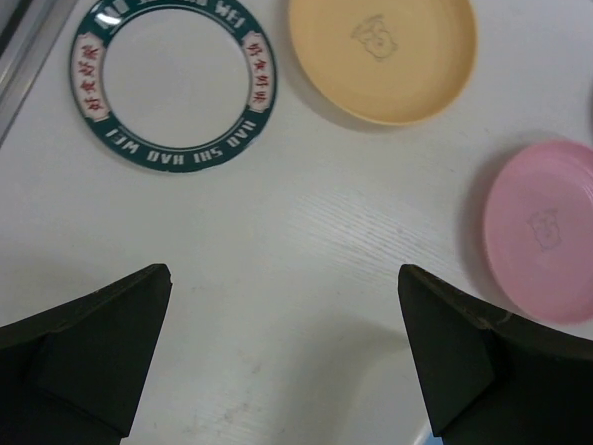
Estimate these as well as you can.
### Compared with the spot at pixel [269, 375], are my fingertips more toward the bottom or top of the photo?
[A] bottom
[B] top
[B]

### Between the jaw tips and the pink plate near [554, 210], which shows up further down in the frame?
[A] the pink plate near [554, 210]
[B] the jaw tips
[B]

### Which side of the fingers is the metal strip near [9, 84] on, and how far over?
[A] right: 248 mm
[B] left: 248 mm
[B]

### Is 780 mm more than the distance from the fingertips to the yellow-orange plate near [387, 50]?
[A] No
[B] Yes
[B]

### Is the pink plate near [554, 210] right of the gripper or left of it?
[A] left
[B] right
[B]

